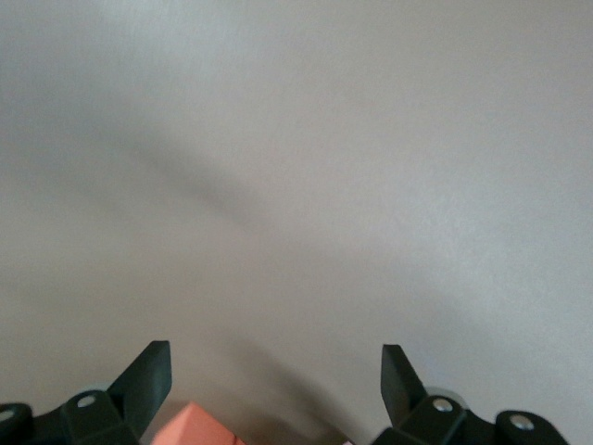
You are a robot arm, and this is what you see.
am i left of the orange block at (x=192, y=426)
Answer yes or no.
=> no
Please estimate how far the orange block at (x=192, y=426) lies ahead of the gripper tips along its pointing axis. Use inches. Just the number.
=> 6.6
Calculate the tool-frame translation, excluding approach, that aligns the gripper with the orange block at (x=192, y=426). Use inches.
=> left 3.7, down 5.8
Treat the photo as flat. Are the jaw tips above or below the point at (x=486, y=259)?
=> below
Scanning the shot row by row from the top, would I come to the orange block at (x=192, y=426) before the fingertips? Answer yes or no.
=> no
